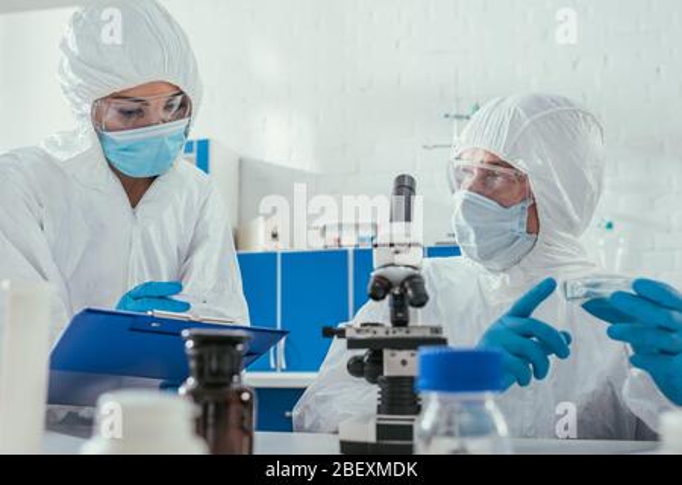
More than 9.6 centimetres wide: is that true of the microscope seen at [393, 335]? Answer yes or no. yes
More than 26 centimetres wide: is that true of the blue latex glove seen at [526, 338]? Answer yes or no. no
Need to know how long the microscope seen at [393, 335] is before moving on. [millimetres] 307
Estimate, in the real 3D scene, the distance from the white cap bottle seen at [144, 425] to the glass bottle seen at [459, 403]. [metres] 0.273
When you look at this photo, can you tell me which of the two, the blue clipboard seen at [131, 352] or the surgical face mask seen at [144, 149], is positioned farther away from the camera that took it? surgical face mask
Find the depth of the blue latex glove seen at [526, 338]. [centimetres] 176.4
